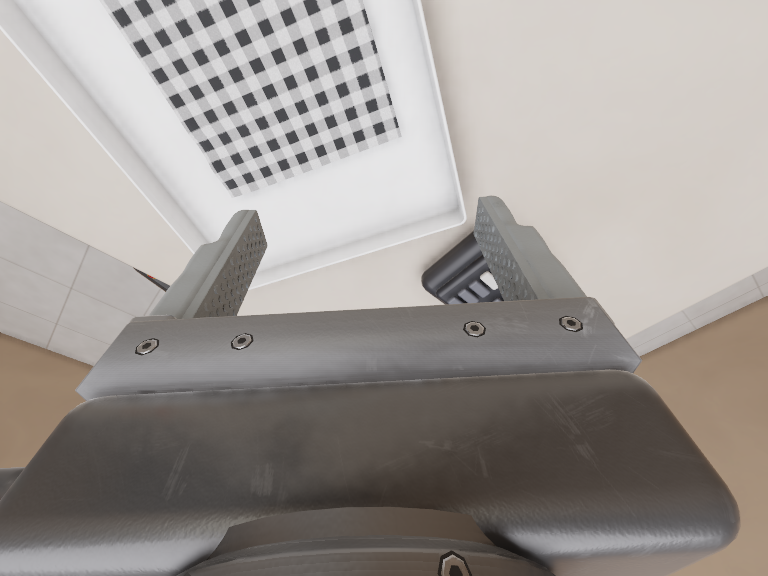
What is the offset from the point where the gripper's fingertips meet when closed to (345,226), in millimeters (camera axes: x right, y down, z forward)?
(-54, -66, 371)

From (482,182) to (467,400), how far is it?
0.49 m

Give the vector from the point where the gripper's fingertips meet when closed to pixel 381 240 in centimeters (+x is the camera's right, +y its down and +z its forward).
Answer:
(0.3, -4.2, 35.8)

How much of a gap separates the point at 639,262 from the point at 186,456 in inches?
28.69

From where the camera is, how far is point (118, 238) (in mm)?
541

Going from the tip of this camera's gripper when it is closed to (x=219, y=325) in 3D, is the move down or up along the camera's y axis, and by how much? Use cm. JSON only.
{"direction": "down", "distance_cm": 4.0}

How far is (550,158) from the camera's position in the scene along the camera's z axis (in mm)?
474

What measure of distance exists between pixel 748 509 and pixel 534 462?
2116 millimetres

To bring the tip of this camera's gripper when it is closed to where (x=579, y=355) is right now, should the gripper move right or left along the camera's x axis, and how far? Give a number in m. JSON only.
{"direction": "right", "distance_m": 0.045}

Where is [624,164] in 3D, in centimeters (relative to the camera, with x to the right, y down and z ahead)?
(34.5, -17.7, 48.2)

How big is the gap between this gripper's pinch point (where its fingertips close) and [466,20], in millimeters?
356

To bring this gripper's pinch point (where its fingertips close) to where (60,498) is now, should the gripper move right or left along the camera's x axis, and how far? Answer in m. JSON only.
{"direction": "left", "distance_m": 0.040}

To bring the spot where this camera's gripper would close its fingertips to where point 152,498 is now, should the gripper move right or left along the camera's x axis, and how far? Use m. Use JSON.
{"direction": "left", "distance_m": 0.026}

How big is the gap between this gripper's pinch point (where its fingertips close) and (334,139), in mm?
334

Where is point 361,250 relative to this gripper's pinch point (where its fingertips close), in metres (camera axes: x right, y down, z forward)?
(-0.027, -0.026, 0.356)

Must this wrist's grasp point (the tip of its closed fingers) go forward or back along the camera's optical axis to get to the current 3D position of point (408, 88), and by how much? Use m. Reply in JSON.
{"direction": "forward", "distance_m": 0.252}

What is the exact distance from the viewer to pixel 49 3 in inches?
13.99

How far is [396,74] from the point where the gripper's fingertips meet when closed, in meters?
0.33

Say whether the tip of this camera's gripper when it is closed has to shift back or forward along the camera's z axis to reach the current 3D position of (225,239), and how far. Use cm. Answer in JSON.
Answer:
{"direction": "back", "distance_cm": 2.8}

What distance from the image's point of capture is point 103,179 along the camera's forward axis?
1.574 feet
